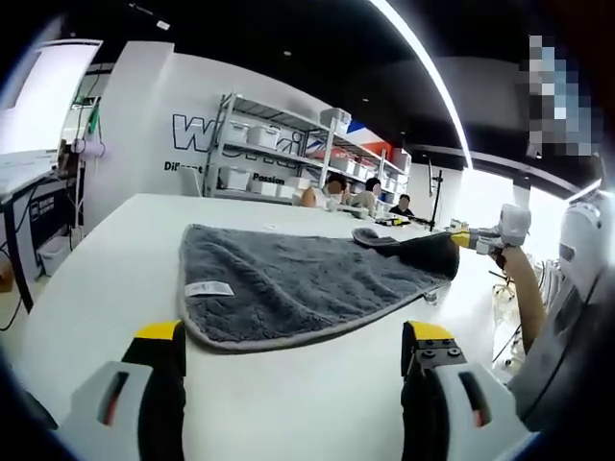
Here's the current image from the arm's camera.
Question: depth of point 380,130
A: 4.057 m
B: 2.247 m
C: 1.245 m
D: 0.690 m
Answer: A

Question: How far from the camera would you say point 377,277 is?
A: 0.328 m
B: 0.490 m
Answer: A

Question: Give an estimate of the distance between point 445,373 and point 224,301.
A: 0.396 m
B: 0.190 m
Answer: B

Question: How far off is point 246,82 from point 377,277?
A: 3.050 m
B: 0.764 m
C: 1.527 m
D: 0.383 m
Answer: A

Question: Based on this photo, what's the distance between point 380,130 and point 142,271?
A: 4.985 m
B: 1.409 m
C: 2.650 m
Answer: A

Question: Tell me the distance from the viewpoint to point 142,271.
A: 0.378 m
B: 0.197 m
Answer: B

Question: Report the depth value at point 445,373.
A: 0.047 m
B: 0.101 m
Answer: A

